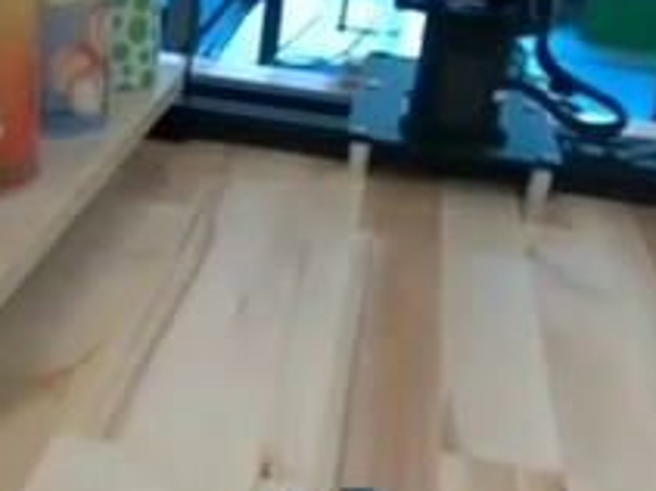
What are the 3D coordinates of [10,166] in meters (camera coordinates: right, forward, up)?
(-0.125, 0.391, 0.031)

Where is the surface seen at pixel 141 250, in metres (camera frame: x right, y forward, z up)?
(-0.088, 0.468, -0.003)

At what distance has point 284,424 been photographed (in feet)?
1.165

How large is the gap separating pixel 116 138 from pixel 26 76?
0.286ft

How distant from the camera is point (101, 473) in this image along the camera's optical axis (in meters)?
0.313

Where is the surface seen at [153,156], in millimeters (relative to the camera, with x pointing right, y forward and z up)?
(-101, 582, 50)

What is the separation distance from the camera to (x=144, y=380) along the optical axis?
36.7 cm

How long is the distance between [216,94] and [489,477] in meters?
0.363

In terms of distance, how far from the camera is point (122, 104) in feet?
1.696

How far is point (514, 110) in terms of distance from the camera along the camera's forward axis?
648 millimetres

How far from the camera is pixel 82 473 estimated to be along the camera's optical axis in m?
0.312

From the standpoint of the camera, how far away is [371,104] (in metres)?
0.642

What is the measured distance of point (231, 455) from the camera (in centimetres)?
33.3

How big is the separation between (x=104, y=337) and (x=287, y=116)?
26.3 cm

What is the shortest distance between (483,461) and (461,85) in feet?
0.972

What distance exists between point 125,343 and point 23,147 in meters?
0.087

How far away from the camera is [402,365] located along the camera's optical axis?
1.328ft
